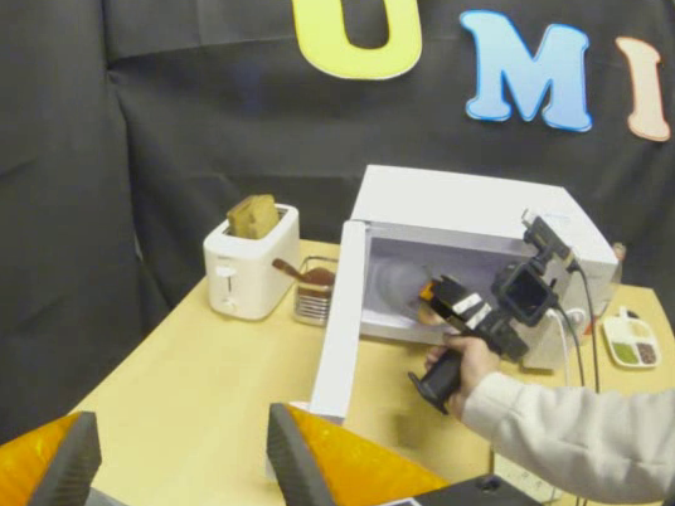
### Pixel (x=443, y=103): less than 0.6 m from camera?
No

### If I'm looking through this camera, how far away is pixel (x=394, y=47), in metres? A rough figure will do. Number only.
0.88

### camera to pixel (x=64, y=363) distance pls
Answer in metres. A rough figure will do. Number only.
0.82

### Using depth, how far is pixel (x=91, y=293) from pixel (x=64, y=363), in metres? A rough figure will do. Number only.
0.23

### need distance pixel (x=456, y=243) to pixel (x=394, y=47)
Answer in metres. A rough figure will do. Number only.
0.61

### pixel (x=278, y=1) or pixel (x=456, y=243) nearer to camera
pixel (x=456, y=243)

